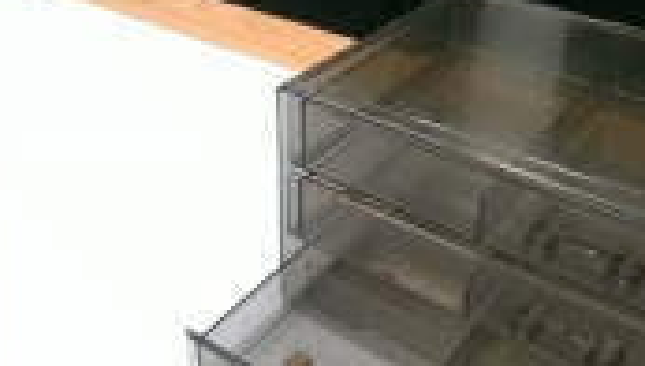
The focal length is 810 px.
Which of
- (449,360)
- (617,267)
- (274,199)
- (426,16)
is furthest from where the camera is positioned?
(274,199)

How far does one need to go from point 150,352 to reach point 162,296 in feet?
0.106

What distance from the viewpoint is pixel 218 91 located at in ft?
1.661

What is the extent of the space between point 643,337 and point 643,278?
0.069 feet

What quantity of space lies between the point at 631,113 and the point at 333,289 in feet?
0.457

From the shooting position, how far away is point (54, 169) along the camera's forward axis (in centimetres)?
42.5

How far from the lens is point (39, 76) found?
517 mm

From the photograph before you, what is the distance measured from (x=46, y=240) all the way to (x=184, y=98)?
0.150m

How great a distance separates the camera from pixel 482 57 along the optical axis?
1.205 feet

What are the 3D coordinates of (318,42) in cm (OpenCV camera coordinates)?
(-0.3, -10.4, 59.8)

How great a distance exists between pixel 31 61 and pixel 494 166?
1.261 feet

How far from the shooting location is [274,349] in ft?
1.056

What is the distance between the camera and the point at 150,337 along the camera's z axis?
0.327m

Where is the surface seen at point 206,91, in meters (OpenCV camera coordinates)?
(-0.073, -0.058, 0.506)

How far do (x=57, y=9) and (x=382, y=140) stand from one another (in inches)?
16.88

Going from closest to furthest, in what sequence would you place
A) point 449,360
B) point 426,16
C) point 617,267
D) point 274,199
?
point 617,267 → point 449,360 → point 426,16 → point 274,199

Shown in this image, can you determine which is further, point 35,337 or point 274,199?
point 274,199

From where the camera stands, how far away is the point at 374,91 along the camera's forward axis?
329mm

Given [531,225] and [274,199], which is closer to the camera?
[531,225]

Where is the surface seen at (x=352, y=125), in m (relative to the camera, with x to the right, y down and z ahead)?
(0.010, -0.020, 0.279)

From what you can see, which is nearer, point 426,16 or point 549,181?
point 549,181

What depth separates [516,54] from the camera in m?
0.359

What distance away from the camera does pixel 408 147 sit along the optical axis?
269 mm
